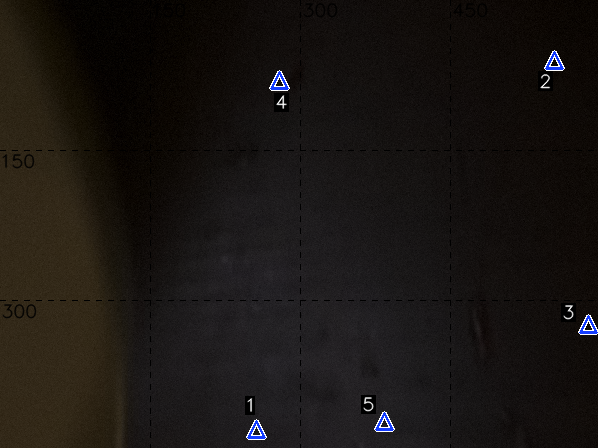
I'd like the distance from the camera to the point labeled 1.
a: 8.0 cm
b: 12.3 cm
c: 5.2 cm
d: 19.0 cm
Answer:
d
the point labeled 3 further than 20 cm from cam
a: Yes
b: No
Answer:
b
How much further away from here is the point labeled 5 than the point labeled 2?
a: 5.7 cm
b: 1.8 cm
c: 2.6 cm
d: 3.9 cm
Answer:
d
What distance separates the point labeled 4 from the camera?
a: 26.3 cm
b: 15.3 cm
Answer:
b
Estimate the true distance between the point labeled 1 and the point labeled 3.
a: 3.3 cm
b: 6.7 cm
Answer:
b
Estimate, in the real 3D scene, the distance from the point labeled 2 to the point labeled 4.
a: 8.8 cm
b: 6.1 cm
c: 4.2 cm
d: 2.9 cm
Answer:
c
